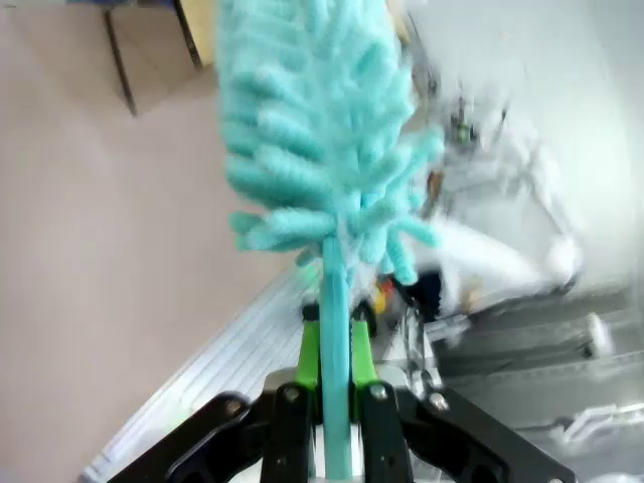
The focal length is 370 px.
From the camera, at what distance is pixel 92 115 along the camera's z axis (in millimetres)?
401

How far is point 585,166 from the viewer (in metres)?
2.70

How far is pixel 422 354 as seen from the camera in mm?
1371

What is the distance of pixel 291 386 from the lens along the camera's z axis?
10.1cm

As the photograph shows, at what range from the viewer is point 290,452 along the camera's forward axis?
0.08 m

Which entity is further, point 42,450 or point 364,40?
point 42,450

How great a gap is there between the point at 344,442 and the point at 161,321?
0.42 meters

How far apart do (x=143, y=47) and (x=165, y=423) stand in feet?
1.87

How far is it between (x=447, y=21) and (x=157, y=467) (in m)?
3.40

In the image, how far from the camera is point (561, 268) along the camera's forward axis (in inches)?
31.35

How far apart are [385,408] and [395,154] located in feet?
0.24

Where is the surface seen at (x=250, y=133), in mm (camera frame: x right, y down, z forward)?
(-23, -37, 113)

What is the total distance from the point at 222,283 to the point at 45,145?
1.117 ft

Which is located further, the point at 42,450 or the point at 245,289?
the point at 245,289

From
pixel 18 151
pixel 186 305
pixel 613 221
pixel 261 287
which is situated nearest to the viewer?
pixel 18 151

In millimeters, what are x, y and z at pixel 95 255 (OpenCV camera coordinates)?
(-279, 10, 390)

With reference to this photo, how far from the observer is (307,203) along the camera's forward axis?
11.5 centimetres

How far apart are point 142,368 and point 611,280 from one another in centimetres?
419.0

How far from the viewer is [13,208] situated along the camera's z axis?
0.987 feet

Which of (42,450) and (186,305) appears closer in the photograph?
(42,450)

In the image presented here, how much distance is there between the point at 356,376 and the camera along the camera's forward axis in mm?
109

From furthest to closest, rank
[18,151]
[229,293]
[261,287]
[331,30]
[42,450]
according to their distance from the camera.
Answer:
[261,287] → [229,293] → [18,151] → [42,450] → [331,30]

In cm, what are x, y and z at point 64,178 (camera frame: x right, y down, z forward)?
(-31.4, -8.3, 36.3)
